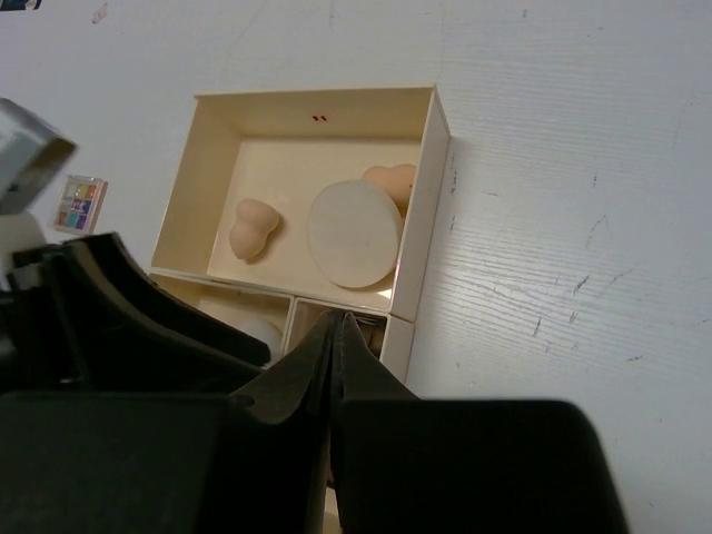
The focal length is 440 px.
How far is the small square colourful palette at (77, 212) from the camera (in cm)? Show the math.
True size ≈ 7.2 cm
Edges: (71, 233), (88, 177)
Size in the image = √((88 − 71)² + (233 − 177)²) = 59 px
Depth = focal length × true size ÷ size in the image = 440 × 7.2 ÷ 59 = 53.7 cm
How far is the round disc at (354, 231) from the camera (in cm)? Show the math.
True size ≈ 8.5 cm
Edges: (354, 180), (354, 287)
Size in the image = 287 − 180 = 107 px
Depth = focal length × true size ÷ size in the image = 440 × 8.5 ÷ 107 = 35.0 cm
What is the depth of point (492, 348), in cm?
32.5
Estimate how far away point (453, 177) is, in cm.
36.3
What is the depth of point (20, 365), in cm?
17.3
